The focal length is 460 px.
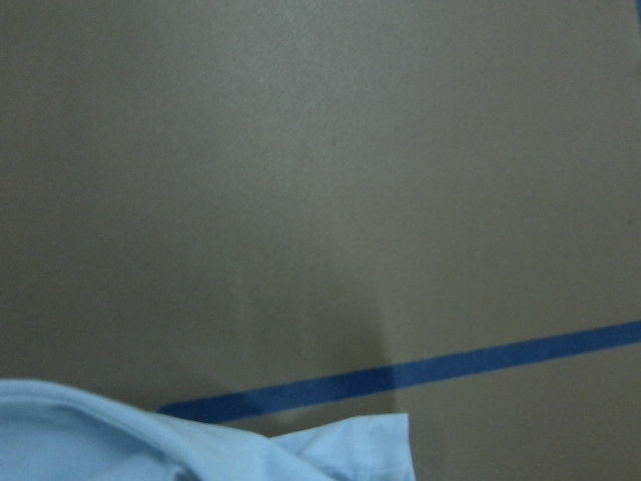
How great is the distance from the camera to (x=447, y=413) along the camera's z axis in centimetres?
19.1

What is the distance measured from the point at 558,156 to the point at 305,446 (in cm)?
17.3

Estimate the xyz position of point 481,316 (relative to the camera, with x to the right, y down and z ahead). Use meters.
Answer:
(0.069, 0.033, 0.201)

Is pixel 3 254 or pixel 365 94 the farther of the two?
pixel 365 94

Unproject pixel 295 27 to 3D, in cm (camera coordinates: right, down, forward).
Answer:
(-1.1, -9.0, 19.7)

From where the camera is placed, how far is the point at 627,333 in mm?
218

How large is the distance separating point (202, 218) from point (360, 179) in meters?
0.07

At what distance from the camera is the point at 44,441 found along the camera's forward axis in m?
0.15

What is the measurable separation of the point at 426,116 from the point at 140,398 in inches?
6.42

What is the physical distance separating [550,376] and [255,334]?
0.433 ft

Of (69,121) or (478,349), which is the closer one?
(69,121)

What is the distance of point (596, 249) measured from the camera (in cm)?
22.0

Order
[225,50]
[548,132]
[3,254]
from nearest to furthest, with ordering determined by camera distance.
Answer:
1. [3,254]
2. [225,50]
3. [548,132]

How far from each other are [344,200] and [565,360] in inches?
4.86

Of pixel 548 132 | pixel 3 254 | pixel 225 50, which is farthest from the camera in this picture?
pixel 548 132

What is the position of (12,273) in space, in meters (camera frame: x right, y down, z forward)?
(-0.107, 0.012, 0.160)

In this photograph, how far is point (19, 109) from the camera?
0.17 m

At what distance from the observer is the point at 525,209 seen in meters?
0.21

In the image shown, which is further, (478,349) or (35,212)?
(478,349)

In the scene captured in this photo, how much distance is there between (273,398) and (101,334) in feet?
0.22

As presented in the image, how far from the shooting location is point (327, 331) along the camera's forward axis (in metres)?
0.18

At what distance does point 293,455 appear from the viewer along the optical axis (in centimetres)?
16.5

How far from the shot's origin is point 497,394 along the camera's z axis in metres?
0.20
